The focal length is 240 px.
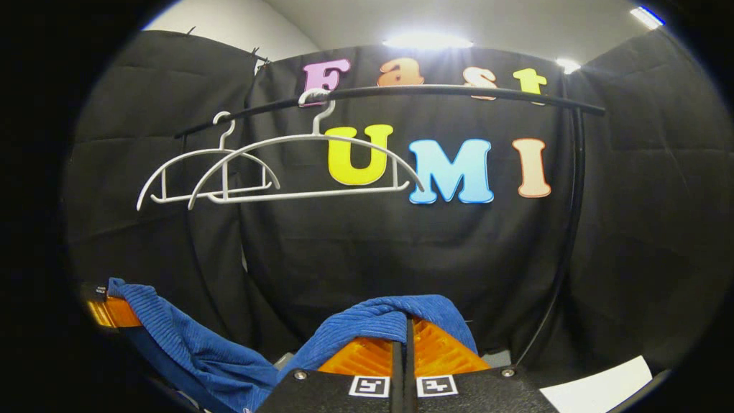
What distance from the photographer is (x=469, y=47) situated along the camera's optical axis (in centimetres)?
86.5

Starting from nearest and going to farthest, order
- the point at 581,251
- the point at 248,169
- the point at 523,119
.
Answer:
the point at 581,251
the point at 523,119
the point at 248,169

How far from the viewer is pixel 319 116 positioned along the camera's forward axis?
335mm

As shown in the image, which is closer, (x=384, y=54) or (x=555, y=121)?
(x=555, y=121)

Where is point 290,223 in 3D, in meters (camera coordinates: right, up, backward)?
(-0.345, -0.084, -0.996)

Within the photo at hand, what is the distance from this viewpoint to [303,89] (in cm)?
103.3

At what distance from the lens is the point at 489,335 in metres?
0.869

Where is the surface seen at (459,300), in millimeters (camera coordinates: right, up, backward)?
(398, -477, -883)

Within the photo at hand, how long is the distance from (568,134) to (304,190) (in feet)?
4.351

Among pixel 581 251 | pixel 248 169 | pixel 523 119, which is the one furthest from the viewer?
pixel 248 169

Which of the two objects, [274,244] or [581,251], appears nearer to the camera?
[581,251]

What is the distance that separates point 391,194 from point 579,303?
1011 mm

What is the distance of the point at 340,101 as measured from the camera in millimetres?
1044

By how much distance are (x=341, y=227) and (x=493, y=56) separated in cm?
125.9

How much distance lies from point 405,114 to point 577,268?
44.12 inches

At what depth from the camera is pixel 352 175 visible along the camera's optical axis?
103.1cm

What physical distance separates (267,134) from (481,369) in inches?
50.09

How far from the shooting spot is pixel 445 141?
0.925 metres

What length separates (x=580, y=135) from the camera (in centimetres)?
21.5

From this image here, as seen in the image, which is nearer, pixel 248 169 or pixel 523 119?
pixel 523 119

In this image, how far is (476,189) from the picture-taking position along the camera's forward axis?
88.4cm

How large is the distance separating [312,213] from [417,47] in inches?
43.35

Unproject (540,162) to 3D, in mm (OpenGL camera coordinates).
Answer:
(762, 233, -792)
